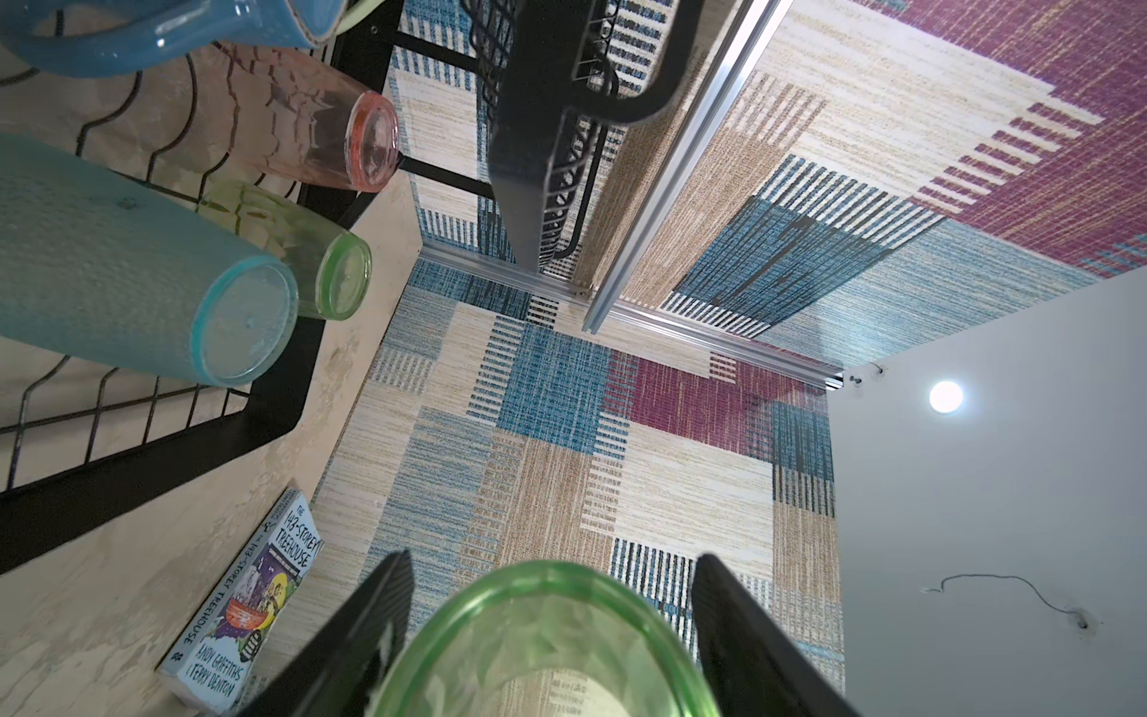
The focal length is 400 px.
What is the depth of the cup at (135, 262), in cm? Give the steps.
Real span: about 6.7 cm
Edges: (102, 362), (158, 194)
Span in pixels = sqrt((158 - 102)^2 + (362 - 194)^2) = 177 px
Depth = focal length * real span / span in pixels = 400 * 6.7 / 177 = 15.1 cm
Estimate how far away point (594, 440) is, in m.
0.774
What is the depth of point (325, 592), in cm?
63.3
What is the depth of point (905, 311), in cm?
64.9
